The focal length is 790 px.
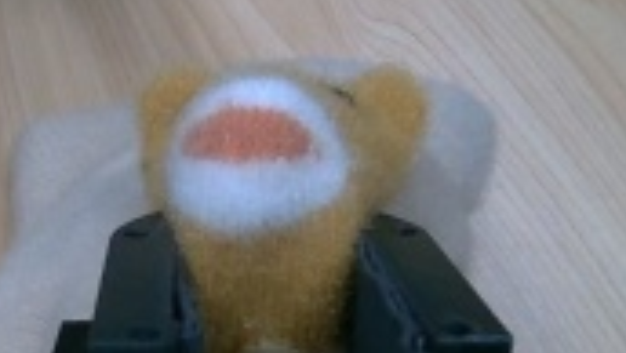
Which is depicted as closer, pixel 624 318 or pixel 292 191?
pixel 292 191

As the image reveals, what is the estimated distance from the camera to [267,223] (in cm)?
9.2

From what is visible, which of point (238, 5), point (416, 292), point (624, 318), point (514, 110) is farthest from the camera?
point (238, 5)

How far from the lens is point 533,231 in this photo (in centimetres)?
25.4

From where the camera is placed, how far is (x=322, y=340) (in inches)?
3.78

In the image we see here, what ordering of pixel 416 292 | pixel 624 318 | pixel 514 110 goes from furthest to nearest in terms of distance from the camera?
1. pixel 514 110
2. pixel 624 318
3. pixel 416 292

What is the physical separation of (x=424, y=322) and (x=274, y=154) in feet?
0.10

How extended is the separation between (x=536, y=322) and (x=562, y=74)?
0.10 metres

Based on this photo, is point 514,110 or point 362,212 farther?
point 514,110

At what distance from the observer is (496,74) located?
0.950 feet

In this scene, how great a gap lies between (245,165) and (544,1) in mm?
242

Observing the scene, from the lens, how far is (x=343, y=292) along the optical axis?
0.316ft

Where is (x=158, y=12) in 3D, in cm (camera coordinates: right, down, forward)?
(-5.9, -6.2, 29.8)

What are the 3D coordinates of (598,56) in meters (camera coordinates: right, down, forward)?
(0.098, -0.041, 0.296)

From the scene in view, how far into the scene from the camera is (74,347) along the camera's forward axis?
0.272 feet

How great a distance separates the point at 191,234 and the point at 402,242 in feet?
0.08

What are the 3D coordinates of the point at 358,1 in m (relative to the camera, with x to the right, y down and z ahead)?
(0.016, -0.065, 0.306)

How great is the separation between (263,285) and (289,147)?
1.7 cm

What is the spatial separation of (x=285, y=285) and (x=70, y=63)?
213mm

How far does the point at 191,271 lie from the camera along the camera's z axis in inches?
3.68

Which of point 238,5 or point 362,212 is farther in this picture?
point 238,5

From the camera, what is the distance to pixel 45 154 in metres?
0.24

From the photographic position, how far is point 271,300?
0.09m
